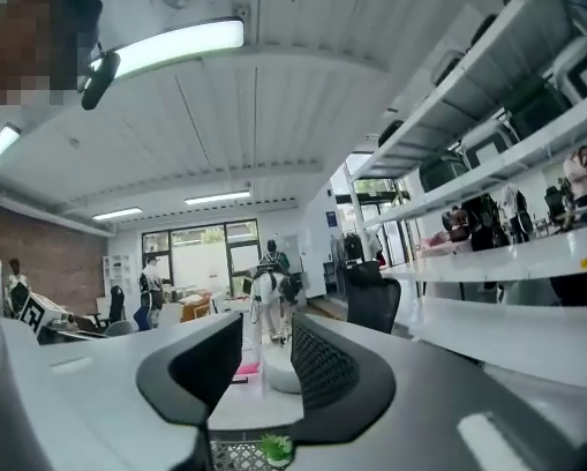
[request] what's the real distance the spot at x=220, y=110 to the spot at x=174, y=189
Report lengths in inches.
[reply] 65.0 in
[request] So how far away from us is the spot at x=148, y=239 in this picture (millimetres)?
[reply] 3943 mm
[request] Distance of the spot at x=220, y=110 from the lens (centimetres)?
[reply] 149.4 cm
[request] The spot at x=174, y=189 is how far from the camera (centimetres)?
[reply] 242.5 cm
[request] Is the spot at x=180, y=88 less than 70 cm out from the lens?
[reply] no
